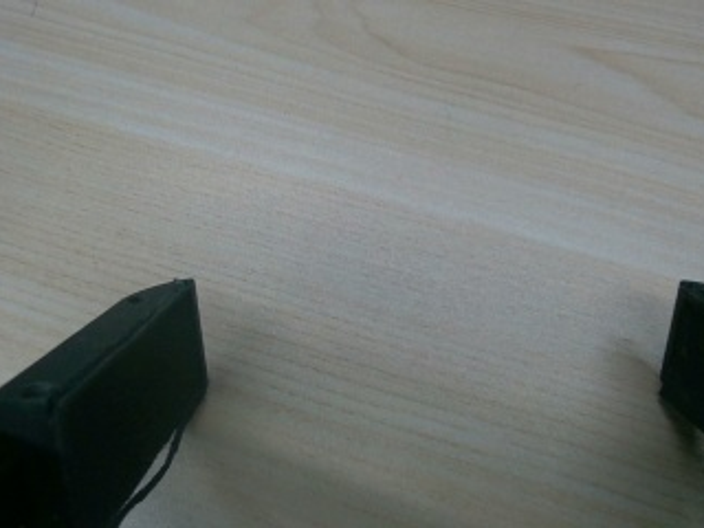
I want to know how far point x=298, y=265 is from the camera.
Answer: 112 mm or so.
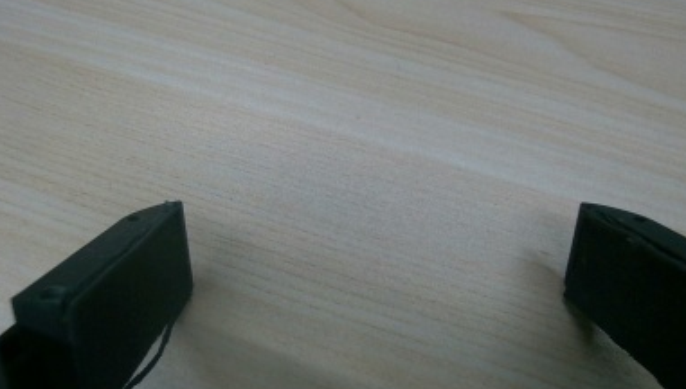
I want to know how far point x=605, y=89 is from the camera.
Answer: 127 mm or so.
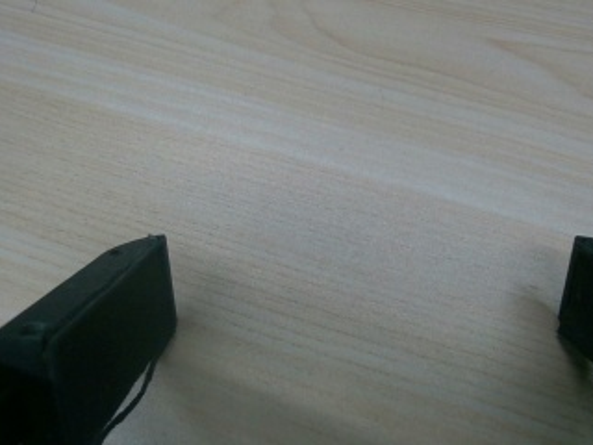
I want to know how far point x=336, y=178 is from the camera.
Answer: 116 mm or so.
